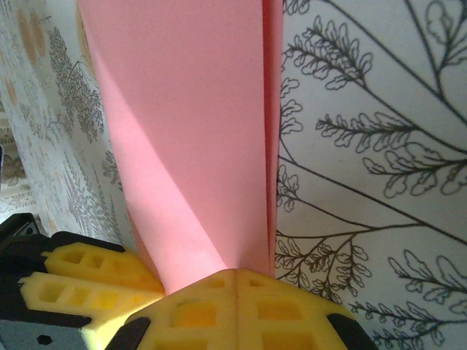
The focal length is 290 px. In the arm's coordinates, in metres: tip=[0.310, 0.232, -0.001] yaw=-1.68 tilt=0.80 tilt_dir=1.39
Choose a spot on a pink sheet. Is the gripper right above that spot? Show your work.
Pink sheet: at (179, 62)
Where the gripper would land: (241, 282)
Offset right in the image ~ -0.023 m
Offset up in the image ~ 0.068 m
Image right, in the arm's axes = (cos(yaw), sin(yaw)) = (cos(-1.68), sin(-1.68)) = (-0.109, -0.994)
Image up, in the arm's axes = (-sin(yaw), cos(yaw)) = (0.994, -0.109)
Move = offset right * image right + offset up * image up = -0.023 * (-0.109, -0.994) + 0.068 * (0.994, -0.109) = (0.070, 0.015) m
Target = tip + move = (0.310, 0.232) + (0.070, 0.015) = (0.380, 0.247) m
Length of the move = sqrt(0.070**2 + 0.015**2) = 0.072 m
Lined up (within 0.02 m)? 0.072 >= 0.02, so no
